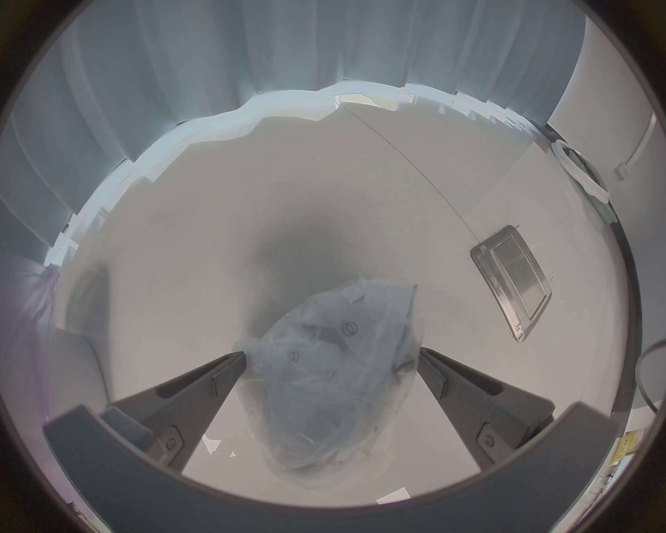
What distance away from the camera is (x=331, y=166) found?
0.214m

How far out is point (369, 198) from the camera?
0.630 ft

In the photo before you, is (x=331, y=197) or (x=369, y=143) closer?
(x=331, y=197)

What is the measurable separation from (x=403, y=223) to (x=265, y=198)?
0.510 feet

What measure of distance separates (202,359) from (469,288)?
259 mm

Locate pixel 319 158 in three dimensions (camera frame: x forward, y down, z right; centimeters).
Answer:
(22.0, -14.7, -1.7)

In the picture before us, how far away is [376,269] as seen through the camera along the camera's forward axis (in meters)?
0.159

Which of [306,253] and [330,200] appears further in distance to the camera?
[330,200]

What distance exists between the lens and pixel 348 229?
0.175 metres

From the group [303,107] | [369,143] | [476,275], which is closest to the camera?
[476,275]

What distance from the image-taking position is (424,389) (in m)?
0.119

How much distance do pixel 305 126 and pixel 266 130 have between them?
68 mm

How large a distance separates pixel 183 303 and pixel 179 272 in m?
0.036

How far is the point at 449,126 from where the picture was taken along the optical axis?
0.290m

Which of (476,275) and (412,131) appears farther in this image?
(412,131)

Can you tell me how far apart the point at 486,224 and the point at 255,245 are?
0.278 m

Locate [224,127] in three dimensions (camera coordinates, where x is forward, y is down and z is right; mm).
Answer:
(278, -291, -223)

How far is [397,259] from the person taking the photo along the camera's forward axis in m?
0.163

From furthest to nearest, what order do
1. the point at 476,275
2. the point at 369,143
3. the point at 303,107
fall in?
the point at 303,107 → the point at 369,143 → the point at 476,275

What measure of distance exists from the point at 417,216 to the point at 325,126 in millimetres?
226

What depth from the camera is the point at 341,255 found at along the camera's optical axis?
164 millimetres

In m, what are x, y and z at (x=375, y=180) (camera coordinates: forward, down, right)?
(0.204, -0.107, 0.052)

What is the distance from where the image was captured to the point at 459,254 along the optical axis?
0.546ft
